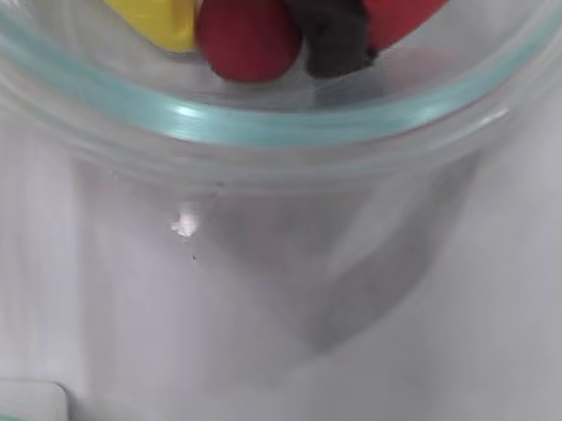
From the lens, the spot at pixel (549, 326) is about 0.12 m away.
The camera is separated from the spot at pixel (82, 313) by 0.11 m.
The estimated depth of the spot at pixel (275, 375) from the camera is 0.12 m.
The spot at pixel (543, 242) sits 0.12 m from the camera.
